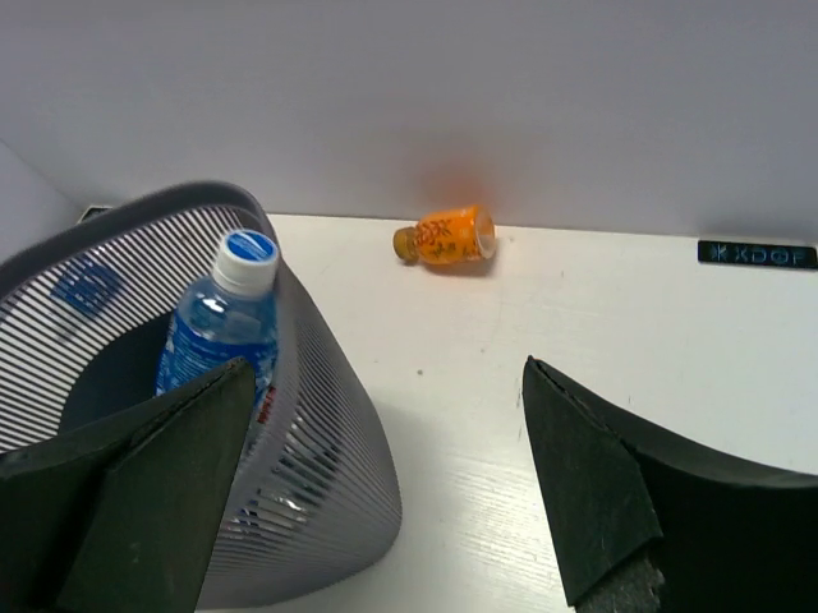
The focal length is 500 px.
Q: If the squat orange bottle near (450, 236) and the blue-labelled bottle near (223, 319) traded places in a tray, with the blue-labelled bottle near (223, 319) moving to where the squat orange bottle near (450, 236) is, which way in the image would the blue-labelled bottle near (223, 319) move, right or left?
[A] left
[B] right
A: B
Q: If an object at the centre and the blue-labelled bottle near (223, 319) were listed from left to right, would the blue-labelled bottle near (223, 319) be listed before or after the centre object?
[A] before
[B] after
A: A
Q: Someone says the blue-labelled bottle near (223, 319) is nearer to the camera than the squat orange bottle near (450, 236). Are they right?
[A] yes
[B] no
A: A
